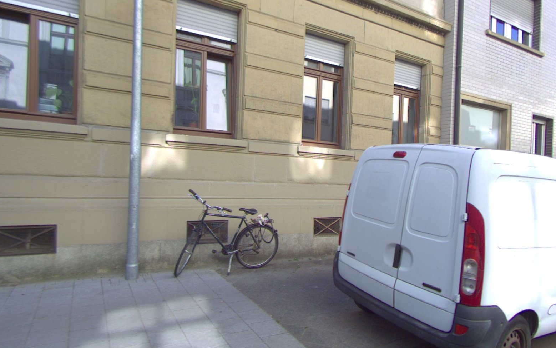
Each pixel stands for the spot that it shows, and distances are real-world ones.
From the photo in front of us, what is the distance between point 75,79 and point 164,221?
2111 mm

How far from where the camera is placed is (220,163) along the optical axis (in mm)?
5598

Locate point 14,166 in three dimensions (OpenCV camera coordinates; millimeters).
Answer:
(-3173, -82, 4364)

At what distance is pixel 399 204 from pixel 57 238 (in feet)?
13.4

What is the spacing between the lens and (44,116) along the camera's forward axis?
15.6 feet

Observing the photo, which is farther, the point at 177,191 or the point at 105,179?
the point at 177,191

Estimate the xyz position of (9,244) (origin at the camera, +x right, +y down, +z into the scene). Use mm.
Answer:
(-3224, 816, 4317)

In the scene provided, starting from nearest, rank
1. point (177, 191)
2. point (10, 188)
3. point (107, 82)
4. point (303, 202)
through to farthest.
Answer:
point (10, 188), point (107, 82), point (177, 191), point (303, 202)

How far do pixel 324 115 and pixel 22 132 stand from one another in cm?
893

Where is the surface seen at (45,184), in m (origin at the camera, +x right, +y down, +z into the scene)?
(-2.90, 0.13, 4.51)

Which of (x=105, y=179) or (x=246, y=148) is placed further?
(x=246, y=148)

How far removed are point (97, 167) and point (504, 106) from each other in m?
9.39

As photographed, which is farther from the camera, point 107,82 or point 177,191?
point 177,191

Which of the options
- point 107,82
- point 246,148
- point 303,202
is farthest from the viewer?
point 303,202

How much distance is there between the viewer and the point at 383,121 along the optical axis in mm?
7228

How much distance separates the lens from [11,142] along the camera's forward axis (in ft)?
14.3

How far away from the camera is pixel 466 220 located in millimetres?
2378

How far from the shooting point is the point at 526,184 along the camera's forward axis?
263 cm

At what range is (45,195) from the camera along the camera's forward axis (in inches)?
177

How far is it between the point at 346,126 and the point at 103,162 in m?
4.27

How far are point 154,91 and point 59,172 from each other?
160cm

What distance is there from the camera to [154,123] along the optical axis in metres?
5.11

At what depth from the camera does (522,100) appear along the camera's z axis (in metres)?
9.37
